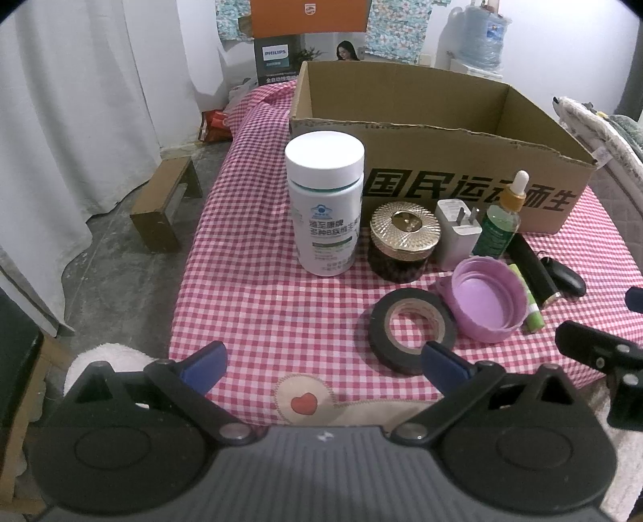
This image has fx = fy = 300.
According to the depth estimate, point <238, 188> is 32 cm from the camera.
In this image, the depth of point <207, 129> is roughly 125 cm.
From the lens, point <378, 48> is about 141 cm away.
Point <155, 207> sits 77 cm from the camera.
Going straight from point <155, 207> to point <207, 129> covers 71 cm.
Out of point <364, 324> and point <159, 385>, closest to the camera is point <159, 385>.
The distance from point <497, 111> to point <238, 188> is 40 cm.
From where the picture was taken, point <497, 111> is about 36 cm away.
